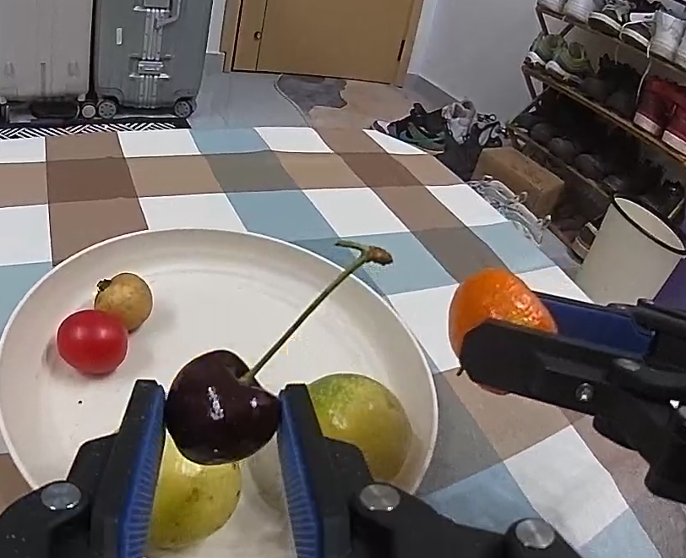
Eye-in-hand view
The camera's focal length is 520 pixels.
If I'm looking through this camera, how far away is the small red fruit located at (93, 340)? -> 23.6 centimeters.
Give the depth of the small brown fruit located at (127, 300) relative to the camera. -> 26.2 centimeters.
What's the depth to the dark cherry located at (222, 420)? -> 10.8 centimeters.
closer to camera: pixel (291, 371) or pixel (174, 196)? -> Pixel (291, 371).
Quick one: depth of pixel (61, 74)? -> 151.8 centimeters.
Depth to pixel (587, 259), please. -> 141.7 centimeters.
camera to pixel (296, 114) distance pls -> 207.1 centimeters.
